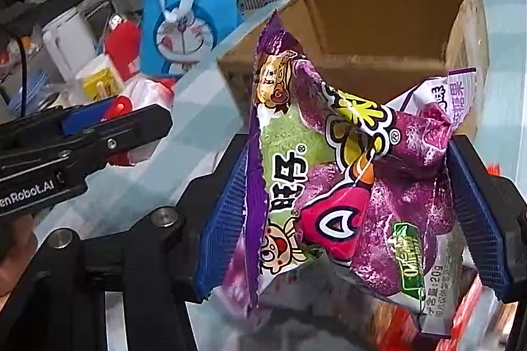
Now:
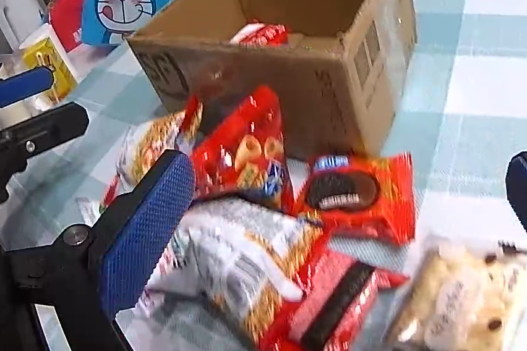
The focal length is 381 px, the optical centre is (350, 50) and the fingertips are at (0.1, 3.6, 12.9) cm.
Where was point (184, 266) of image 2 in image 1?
[300, 281]
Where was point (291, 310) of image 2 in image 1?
[404, 316]
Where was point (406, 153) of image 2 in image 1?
[493, 163]
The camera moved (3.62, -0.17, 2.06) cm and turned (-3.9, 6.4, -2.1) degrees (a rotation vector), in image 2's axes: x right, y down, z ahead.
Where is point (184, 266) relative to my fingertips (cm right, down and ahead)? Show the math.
Match in image 1: (300, 281)
Lens distortion: too large to triangulate
Estimated depth ≈ 16.7 cm
Right of the camera ≈ -9.0 cm
Down from the camera ≈ 11.7 cm
Offset = (right, down, depth) - fingertips = (-9.0, 11.7, 16.7) - (0.1, 3.6, 12.9) = (-9.1, 8.1, 3.8) cm
Between the fingers? no
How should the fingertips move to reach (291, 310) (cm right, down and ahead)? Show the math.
Match in image 1: (404, 316)
Lens distortion: too large to triangulate
Estimated depth ≈ 16.6 cm
Right of the camera ≈ -3.1 cm
Down from the camera ≈ 13.8 cm
Offset = (right, down, depth) - fingertips = (-3.1, 13.8, 16.6) - (0.1, 3.6, 12.9) = (-3.2, 10.2, 3.7) cm
Between the fingers? no
